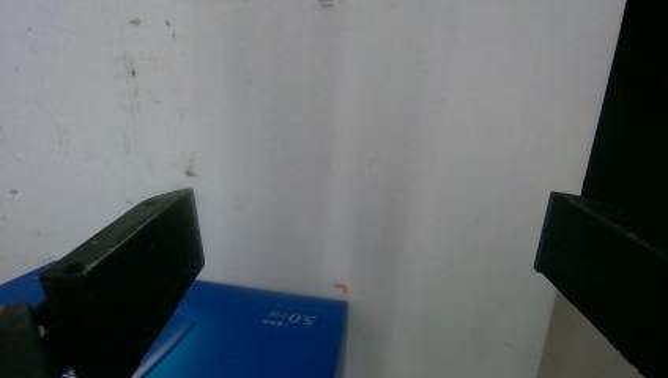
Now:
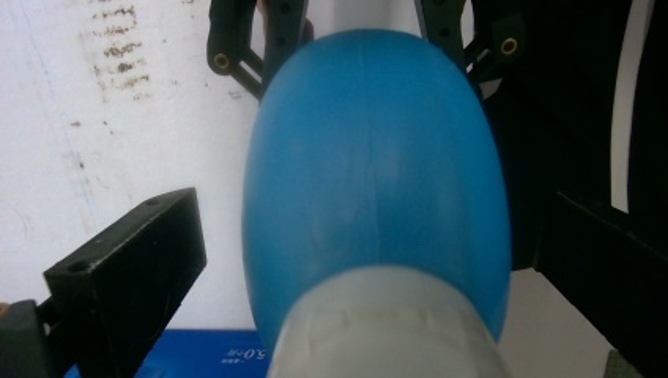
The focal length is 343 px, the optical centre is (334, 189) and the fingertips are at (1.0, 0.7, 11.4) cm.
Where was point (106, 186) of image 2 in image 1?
[157, 101]
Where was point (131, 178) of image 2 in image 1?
[187, 94]
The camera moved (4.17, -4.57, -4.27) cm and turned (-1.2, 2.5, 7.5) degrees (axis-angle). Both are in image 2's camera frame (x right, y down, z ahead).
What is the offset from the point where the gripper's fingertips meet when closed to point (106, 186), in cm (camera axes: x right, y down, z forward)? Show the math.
Same point in image 1: (157, 101)
Lens distortion: small
Without the rotation = (157, 101) rotated by (1.2, -2.5, -7.5) degrees = (126, 117)
Shift in y = 117 − 186 = -69 px
Pixels from centre = 117 − 189 = -72 px
Depth = (focal length × move down − pixels from centre × move ahead) / shift = (343 × (-4.57) − (-72) × (-4.27)) / (-69) = (-1567.51 − 307.44) / (-69) = -1874.95 / (-69) = 27.2 cm
Right of the camera ≈ -18.3 cm
Down from the camera ≈ -0.2 cm
Offset = (right, down, depth) − fingertips = (-18.3, -0.2, 27.2) − (1.0, 0.7, 11.4) = (-19.3, -0.9, 15.8) cm
Between the fingers? no
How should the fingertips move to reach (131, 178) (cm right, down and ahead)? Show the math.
Same point in image 1: (187, 94)
Lens distortion: small
Without the rotation = (187, 94) rotated by (1.2, -2.5, -7.5) degrees = (156, 106)
Shift in y = 106 − 178 = -72 px
Pixels from centre = 106 − 189 = -83 px
Depth = (focal length × move down − pixels from centre × move ahead) / shift = (343 × (-4.57) − (-83) × (-4.27)) / (-72) = (-1567.51 − 354.41) / (-72) = -1921.92 / (-72) = 26.7 cm
Right of the camera = (x − centre x) × depth / focal length = (131 − 334) × 26.7 / 343 = -15.8 cm
Down from the camera = (y − centre y) × depth / focal length = (178 − 189) × 26.7 / 343 = -0.9 cm
Offset = (right, down, depth) − fingertips = (-15.8, -0.9, 26.7) − (1.0, 0.7, 11.4) = (-16.8, -1.6, 15.3) cm
Between the fingers? no
